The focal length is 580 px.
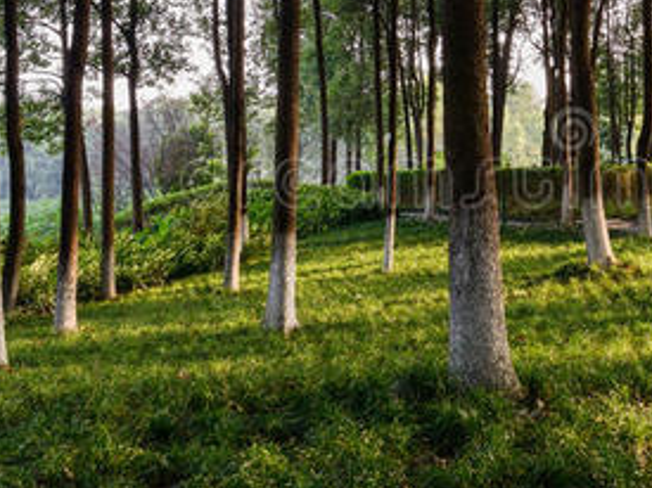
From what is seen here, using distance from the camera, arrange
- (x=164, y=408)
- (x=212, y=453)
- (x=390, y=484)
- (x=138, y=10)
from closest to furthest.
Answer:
(x=390, y=484)
(x=212, y=453)
(x=164, y=408)
(x=138, y=10)

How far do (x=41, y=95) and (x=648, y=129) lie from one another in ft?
61.3

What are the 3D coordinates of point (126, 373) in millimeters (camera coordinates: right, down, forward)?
(-1933, 1266, 6979)

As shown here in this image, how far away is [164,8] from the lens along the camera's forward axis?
20.2 m

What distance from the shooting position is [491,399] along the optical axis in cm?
464

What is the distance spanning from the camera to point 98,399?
5918 mm

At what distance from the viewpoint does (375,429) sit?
14.8 ft

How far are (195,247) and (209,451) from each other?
13.7 meters

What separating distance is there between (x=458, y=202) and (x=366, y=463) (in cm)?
219

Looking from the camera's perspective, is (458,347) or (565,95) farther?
(565,95)

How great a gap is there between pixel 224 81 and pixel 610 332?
12.8 metres

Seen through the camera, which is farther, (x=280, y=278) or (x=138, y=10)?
(x=138, y=10)

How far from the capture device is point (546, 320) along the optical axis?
7341mm

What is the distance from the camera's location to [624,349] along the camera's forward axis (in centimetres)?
570

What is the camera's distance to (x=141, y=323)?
10.5 meters

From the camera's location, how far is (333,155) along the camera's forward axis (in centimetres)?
3360

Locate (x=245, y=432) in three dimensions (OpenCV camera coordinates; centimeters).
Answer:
(-52, 138, 493)

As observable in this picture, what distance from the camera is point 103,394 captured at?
6.05m

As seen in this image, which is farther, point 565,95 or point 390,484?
point 565,95

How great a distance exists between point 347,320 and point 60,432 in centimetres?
434

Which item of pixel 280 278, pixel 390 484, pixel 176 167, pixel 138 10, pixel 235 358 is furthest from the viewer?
pixel 176 167

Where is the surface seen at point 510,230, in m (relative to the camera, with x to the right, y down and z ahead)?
(5.81, -0.40, 17.38)

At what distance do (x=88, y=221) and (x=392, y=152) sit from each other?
9.98 m
